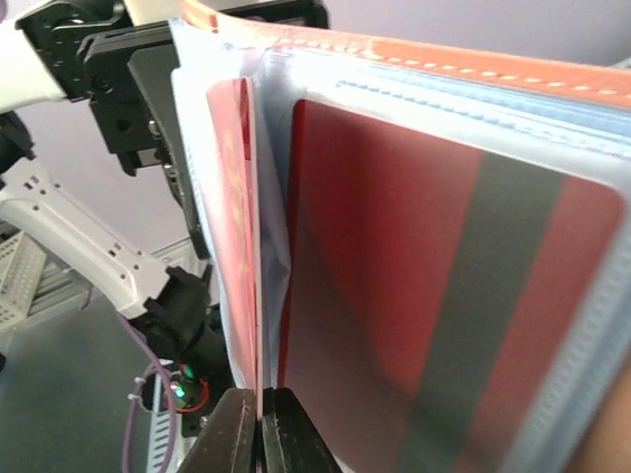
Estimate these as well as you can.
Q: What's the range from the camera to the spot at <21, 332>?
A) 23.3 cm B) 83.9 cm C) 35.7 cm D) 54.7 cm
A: B
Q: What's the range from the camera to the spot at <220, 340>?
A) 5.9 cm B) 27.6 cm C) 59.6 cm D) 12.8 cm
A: C
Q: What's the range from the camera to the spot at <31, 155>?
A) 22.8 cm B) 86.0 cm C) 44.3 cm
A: C
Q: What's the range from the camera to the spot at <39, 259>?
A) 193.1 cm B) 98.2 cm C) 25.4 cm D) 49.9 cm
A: B
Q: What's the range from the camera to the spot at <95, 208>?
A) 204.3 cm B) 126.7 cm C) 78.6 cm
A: C
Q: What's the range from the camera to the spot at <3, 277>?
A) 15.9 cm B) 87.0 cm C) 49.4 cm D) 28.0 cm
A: B
